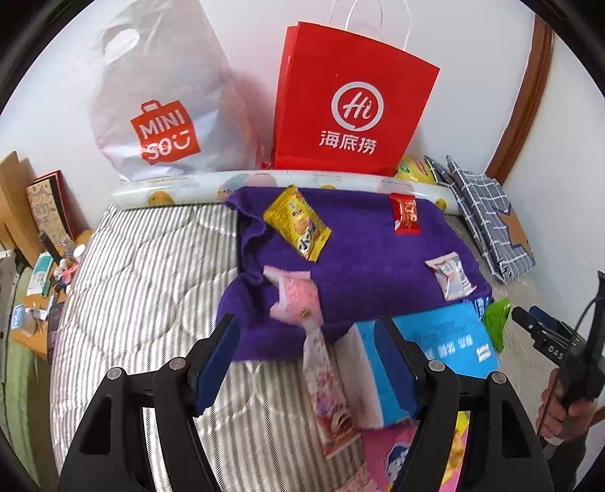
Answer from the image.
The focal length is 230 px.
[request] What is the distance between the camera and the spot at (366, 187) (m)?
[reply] 0.348 meters
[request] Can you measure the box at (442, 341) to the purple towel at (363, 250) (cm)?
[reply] 16.5 centimeters
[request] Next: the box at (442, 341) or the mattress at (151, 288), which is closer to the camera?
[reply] The box
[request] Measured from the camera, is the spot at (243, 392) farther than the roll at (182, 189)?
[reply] No
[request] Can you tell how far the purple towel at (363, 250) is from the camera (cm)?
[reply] 30.5 centimeters
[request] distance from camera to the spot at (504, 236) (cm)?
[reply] 39.3 centimeters
